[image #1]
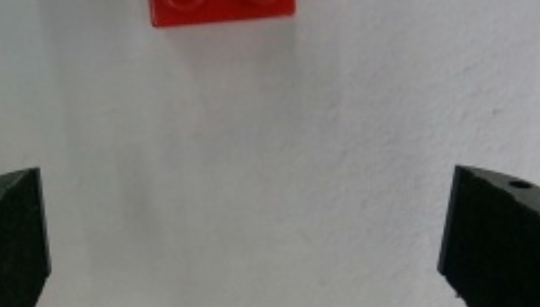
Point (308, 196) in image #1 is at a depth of 16.4 centimetres.
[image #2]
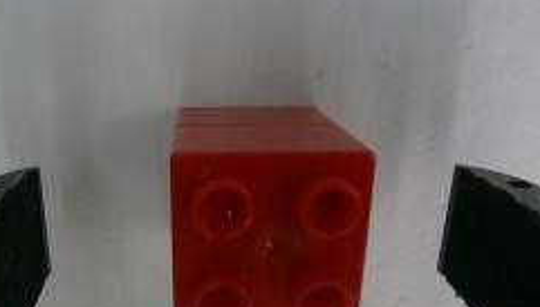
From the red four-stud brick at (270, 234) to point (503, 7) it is 7.8 centimetres.
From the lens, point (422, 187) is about 12.6 centimetres away.
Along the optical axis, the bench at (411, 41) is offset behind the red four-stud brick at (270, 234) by 3.8 centimetres.
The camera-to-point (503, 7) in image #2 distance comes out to 11.8 centimetres.
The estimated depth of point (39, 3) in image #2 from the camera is 9.9 centimetres.
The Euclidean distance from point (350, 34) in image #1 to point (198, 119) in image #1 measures 5.2 centimetres.
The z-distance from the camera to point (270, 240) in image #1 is 16.5 centimetres.
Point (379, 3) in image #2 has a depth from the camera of 11.2 centimetres.
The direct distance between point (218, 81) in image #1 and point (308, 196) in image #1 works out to 4.8 centimetres.
